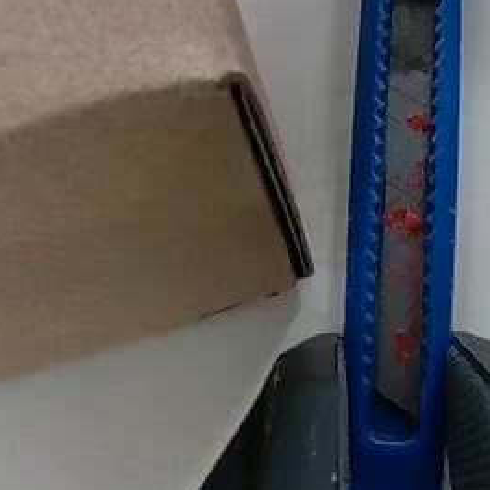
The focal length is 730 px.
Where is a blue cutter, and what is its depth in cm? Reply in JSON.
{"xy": [409, 39], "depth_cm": 11.1}
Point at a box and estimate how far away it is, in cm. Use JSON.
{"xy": [19, 169], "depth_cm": 5.8}
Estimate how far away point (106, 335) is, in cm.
10.2
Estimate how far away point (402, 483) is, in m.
0.092
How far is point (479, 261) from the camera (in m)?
0.108
